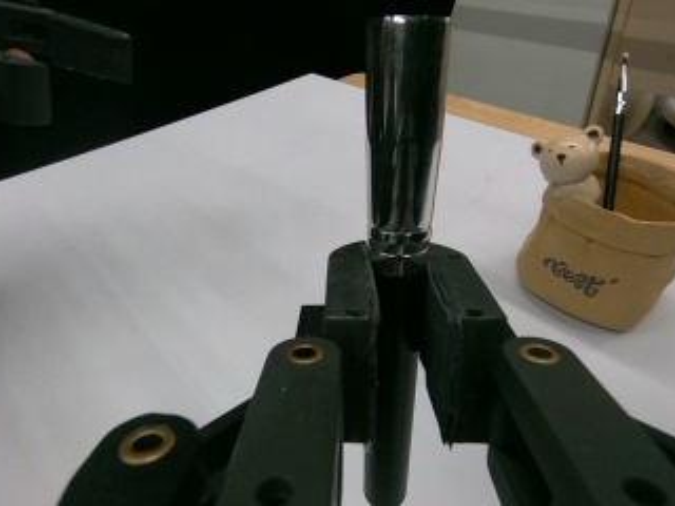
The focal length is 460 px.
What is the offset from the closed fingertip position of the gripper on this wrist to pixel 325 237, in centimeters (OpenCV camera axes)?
(-2.1, -1.8, 23.7)

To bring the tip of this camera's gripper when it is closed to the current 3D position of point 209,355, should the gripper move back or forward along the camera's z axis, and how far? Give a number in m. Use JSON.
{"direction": "forward", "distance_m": 0.156}

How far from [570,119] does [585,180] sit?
4.591ft

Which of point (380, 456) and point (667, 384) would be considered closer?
point (380, 456)

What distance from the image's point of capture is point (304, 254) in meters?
0.34

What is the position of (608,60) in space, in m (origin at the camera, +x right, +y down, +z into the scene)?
(0.782, -0.557, 1.285)

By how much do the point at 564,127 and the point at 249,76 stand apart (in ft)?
3.60

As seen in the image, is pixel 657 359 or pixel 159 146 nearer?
pixel 657 359

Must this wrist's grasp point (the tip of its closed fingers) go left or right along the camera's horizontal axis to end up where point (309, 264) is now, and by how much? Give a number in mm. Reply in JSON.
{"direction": "left", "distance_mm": 33}

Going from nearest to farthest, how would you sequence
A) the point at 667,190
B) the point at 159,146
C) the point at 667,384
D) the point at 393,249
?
the point at 393,249, the point at 667,384, the point at 667,190, the point at 159,146

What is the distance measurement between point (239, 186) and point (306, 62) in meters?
1.24

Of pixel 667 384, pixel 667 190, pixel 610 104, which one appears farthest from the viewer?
pixel 610 104

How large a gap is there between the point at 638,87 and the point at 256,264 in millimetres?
1409

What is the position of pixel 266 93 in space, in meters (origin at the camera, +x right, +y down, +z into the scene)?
(-0.093, -0.212, 0.612)

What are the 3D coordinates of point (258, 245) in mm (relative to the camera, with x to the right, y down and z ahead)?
(-59, -6, 348)

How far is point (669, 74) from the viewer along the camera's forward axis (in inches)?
47.59

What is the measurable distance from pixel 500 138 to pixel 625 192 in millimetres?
207

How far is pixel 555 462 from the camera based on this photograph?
5.1cm

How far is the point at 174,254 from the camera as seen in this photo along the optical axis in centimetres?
34.9

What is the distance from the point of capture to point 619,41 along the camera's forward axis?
1.25m

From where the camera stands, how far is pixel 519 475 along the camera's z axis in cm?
6.4

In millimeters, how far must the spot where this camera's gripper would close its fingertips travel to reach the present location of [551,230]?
174

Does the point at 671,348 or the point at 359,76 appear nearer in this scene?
the point at 671,348

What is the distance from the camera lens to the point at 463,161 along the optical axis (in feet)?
1.39

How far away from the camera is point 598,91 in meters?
1.33

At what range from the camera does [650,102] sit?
1.75 m

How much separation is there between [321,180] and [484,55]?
4.454 feet
